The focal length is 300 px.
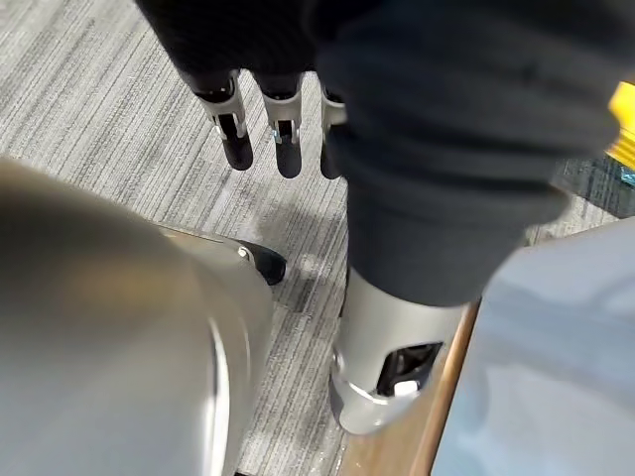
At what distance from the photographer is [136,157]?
1.713 ft

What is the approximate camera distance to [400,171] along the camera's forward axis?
2.34 inches

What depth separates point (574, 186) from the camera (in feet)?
1.935

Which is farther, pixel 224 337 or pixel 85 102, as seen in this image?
pixel 85 102

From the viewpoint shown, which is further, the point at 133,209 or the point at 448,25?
the point at 133,209

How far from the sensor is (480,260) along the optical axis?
0.065 m

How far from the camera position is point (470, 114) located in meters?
0.052

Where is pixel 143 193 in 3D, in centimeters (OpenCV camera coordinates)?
(-30.9, -9.0, 51.1)

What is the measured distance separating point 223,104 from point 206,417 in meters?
0.136

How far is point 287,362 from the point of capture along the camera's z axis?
485 mm

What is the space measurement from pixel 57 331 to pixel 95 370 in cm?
1.6

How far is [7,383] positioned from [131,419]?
0.129 ft

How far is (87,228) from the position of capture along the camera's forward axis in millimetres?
95

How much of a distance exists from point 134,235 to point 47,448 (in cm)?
6.7

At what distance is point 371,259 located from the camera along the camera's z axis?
2.94 inches

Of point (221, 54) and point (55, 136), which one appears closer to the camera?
point (221, 54)

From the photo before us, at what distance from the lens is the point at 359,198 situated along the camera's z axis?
0.069 metres

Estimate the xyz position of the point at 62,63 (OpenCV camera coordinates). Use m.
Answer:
(-0.475, -0.330, 0.538)

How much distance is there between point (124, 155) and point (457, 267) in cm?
61.2

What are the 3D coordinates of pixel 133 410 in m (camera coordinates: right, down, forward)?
(-0.062, 0.052, 0.096)

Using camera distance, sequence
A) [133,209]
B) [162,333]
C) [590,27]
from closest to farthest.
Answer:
[590,27] < [162,333] < [133,209]

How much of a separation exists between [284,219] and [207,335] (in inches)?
15.66

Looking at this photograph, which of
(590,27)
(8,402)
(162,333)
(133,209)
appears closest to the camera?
(590,27)
